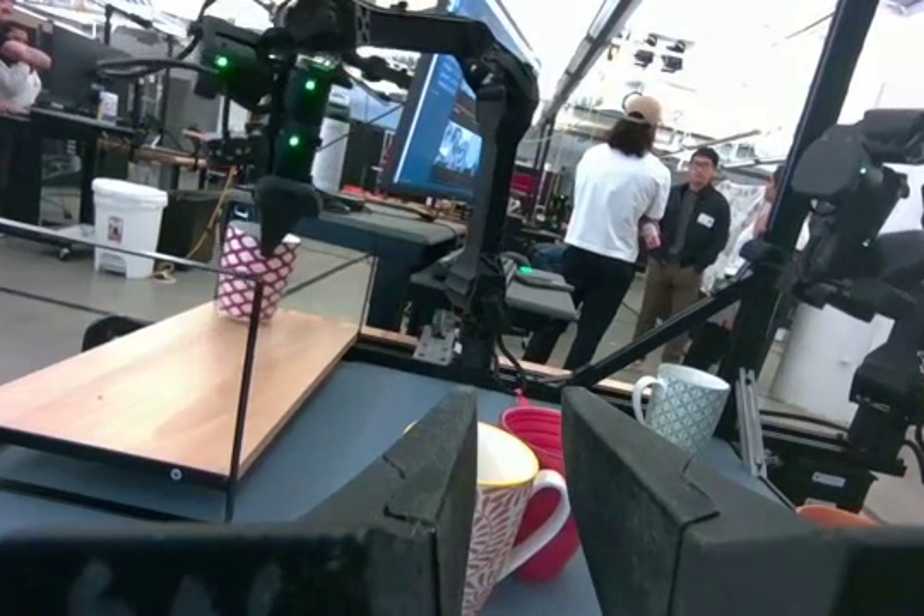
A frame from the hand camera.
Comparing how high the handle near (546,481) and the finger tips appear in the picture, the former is lower.
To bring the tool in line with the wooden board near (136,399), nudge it left.
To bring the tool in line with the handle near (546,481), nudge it right.
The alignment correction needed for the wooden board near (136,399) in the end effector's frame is 27cm left and 16cm down.
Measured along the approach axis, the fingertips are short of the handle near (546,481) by 20cm.
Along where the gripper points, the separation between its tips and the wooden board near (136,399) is 29cm.
